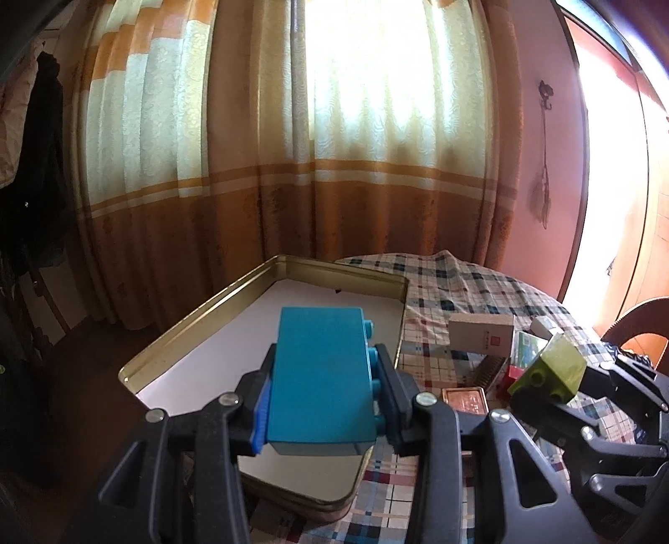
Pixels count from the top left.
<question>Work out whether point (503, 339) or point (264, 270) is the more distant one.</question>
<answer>point (264, 270)</answer>
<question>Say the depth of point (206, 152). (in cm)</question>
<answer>60.4 centimetres</answer>
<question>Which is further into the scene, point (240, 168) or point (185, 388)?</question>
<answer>point (240, 168)</answer>
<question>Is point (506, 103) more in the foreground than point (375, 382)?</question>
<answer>no</answer>
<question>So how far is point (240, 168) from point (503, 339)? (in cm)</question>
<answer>73.6 centimetres</answer>
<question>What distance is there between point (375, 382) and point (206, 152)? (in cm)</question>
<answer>75.7 centimetres</answer>
